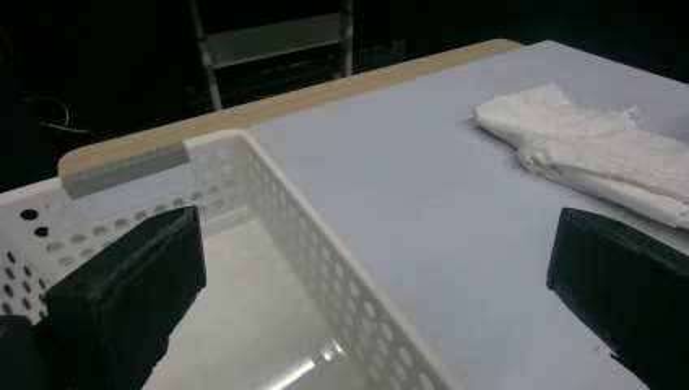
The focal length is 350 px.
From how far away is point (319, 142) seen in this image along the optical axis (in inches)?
15.80

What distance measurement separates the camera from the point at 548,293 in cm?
25.7

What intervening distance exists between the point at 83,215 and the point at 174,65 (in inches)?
48.93

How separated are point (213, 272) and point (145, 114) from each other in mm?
1388

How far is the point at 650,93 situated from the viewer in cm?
49.9

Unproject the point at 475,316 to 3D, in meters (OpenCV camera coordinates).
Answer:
(0.090, 0.083, 0.243)

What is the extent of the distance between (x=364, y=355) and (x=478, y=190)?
0.677ft

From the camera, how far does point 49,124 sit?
1.268 metres

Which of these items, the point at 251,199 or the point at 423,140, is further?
the point at 423,140

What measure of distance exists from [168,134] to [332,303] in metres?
0.348

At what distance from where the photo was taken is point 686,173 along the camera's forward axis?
1.105 ft

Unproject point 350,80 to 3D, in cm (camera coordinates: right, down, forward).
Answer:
(0.9, -18.7, 57.5)

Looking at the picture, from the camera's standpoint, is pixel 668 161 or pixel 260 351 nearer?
pixel 260 351

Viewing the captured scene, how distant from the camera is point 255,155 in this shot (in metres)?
0.261

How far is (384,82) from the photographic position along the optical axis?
56.8 centimetres

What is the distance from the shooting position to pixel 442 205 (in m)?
0.325

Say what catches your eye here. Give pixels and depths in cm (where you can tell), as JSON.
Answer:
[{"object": "basket wall", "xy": [325, 251], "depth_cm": 20.4}, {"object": "cloth", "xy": [593, 150]}]

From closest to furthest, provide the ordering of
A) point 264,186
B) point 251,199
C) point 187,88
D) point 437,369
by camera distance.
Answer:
point 437,369 → point 264,186 → point 251,199 → point 187,88
